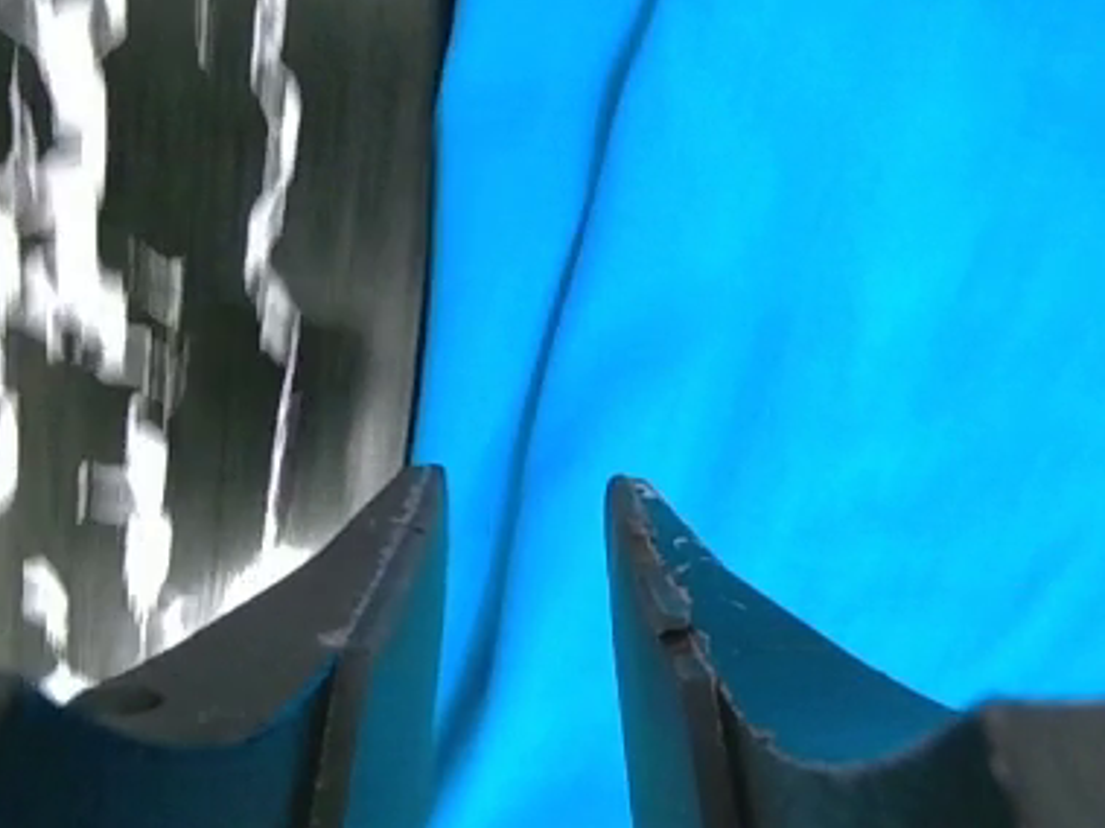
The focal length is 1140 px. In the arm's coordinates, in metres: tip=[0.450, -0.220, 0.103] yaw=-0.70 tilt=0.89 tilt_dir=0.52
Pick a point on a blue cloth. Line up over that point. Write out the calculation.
Blue cloth: pixel (876, 109)
Where the gripper would land: (363, 438)
Gap right in the picture ≈ 0.115 m
Gap up in the picture ≈ 0.073 m
Picture right, in the arm's axes = (cos(yaw), sin(yaw)) = (cos(-0.70), sin(-0.70)) = (0.765, -0.644)
Picture up, in the arm's axes = (-sin(yaw), cos(yaw)) = (0.644, 0.765)
Move = gap right · picture right + gap up · picture up = 0.115 · (0.765, -0.644) + 0.073 · (0.644, 0.765) = (0.135, -0.018) m
Goal = tip + move = (0.450, -0.220) + (0.135, -0.018) = (0.585, -0.238) m
Distance to move = √(0.135² + (-0.018)²) = 0.136 m
Lined up before moving (within 0.02 m)? 0.136 ≥ 0.02, so no
